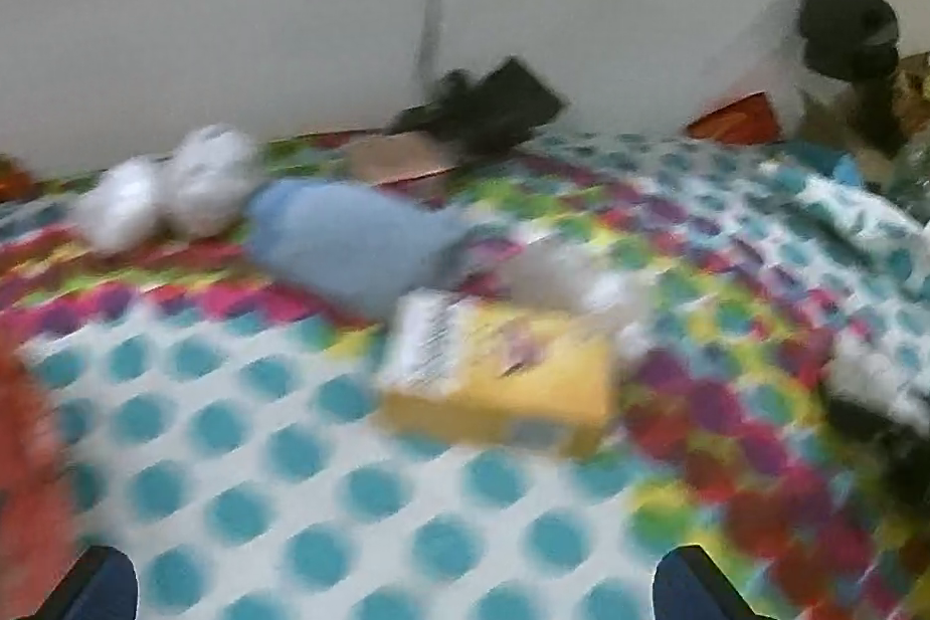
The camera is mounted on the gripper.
the light-blue cloth at (356, 245) est. width: 54 mm
the light-blue cloth at (356, 245) span: 100 mm
camera-to-light-blue cloth at (356, 245) distance: 260 mm
